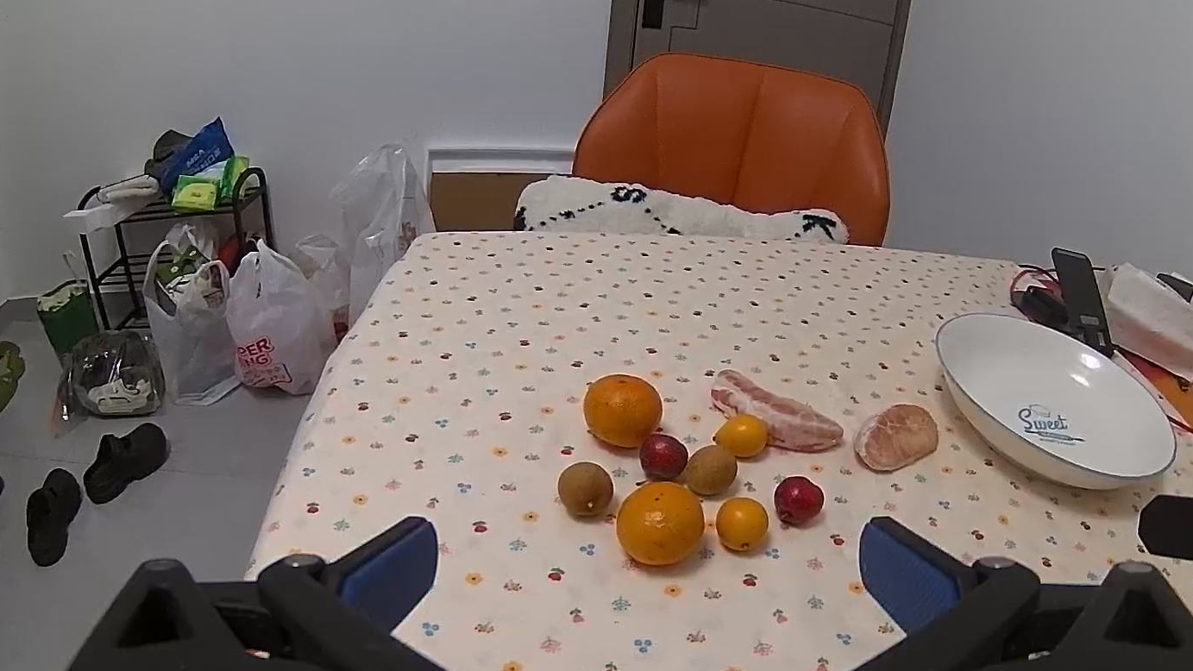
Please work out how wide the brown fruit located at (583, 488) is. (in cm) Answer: 2.6 centimeters
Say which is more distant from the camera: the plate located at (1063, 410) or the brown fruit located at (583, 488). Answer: the plate
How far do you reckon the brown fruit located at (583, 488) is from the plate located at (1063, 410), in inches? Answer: 14.7 inches
